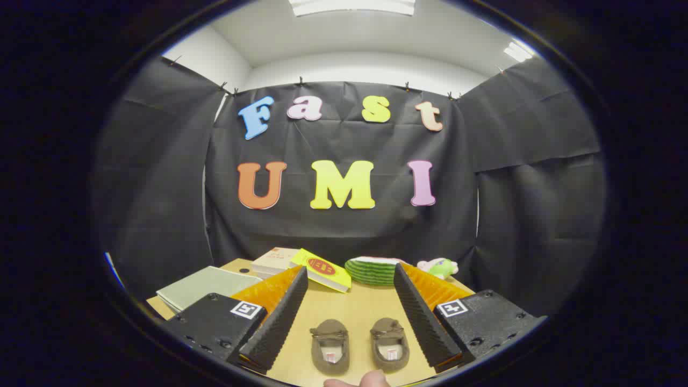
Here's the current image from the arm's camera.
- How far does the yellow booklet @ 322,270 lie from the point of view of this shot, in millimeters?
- 632 millimeters.
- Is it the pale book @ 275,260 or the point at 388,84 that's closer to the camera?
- The pale book @ 275,260.
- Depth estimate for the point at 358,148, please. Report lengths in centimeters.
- 94.3 centimeters.
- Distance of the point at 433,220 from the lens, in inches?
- 36.6 inches.
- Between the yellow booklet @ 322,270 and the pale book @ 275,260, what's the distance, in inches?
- 7.7 inches.
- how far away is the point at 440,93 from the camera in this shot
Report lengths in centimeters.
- 105.1 centimeters.
